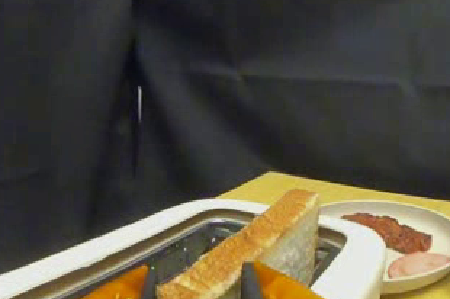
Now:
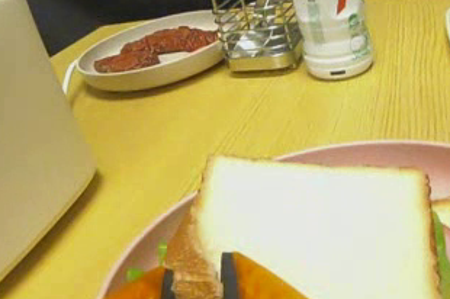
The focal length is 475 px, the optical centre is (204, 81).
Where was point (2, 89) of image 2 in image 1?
out of view
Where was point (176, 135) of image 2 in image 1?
out of view
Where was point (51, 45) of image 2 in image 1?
[196, 165]
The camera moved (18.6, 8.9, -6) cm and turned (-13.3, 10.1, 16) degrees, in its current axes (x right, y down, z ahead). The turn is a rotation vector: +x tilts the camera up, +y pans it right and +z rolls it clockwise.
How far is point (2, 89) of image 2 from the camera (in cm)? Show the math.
In image 1: out of view, so can't triangulate
Estimated depth ≈ 26.9 cm
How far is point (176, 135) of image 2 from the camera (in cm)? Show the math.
In image 1: out of view, so can't triangulate
Estimated depth ≈ 40.6 cm
